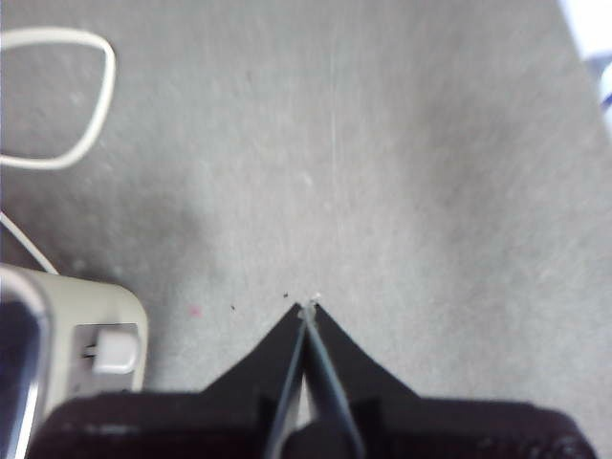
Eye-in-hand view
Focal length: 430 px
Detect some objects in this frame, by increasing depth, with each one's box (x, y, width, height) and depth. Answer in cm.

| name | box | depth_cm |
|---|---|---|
| beige electronic device | [0, 264, 148, 195] | 25.5 |
| white cable | [0, 27, 116, 247] | 46.5 |

